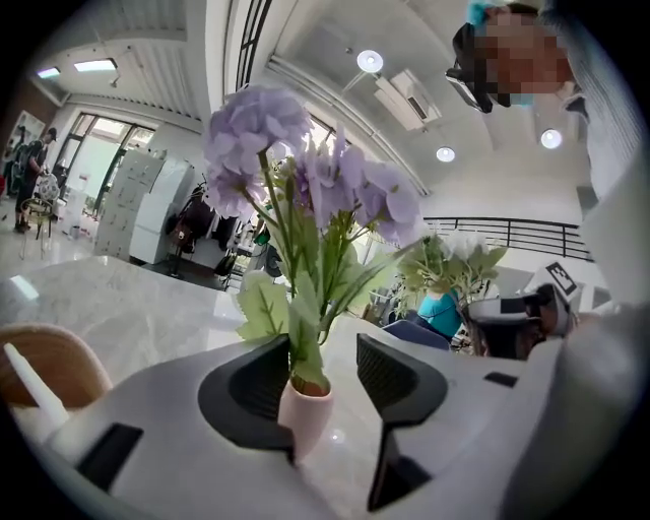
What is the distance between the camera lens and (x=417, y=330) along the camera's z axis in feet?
2.262

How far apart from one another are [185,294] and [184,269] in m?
2.588

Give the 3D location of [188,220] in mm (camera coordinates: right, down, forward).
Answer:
(-1863, -500, 1659)

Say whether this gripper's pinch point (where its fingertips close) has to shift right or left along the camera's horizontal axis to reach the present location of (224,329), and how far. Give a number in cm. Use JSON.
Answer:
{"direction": "left", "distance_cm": 23.0}

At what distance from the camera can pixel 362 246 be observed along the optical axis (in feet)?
15.207

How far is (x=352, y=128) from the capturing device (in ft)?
11.369

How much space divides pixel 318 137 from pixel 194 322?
184.58 inches

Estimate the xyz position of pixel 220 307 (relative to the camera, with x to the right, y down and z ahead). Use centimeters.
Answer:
(-29.2, 14.2, 37.3)

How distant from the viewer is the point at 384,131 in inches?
148.88

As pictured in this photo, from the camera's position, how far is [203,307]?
0.329 meters

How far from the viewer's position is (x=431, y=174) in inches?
188.62

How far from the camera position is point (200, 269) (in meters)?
2.363

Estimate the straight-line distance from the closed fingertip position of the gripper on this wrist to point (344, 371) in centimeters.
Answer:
29.7

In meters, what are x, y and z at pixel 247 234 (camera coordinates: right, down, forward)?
(-1.358, -0.410, 2.516)

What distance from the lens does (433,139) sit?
357.0cm

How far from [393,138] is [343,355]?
5.908m

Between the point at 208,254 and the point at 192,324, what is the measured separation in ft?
8.989

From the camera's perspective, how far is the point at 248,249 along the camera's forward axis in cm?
227.0

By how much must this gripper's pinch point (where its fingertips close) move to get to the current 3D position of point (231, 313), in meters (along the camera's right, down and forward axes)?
(-0.264, 0.101, 0.259)

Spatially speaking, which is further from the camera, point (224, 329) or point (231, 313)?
point (231, 313)

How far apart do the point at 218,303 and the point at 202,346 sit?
20.9cm

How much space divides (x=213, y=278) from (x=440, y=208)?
6.572 metres
